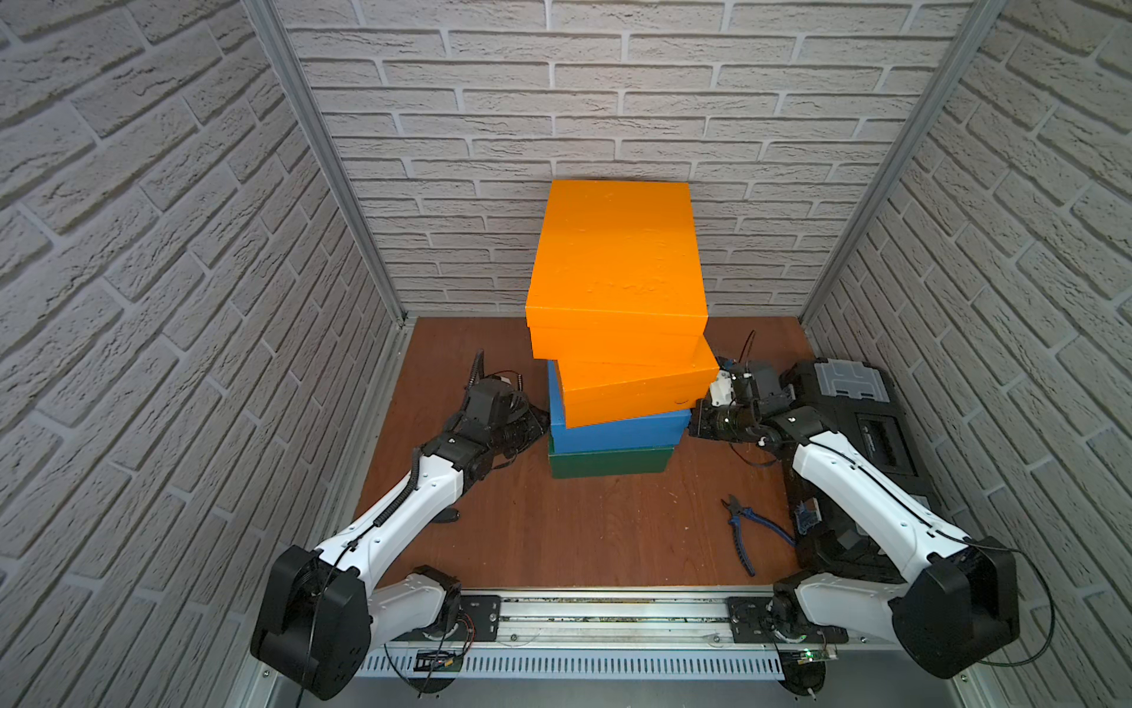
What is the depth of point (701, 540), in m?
0.85
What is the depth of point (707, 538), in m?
0.85
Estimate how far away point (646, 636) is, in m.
0.75
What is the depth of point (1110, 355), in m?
0.54
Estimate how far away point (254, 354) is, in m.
0.71
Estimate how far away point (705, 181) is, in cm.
96.6
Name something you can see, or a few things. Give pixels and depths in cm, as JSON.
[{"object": "blue handled pliers", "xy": [737, 511], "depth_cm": 87.2}]
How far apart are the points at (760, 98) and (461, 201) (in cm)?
66.5
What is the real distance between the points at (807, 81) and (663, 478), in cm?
83.2
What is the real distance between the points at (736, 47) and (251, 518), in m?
1.17
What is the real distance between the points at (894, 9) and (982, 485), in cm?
81.6
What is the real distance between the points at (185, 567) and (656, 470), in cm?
79.4
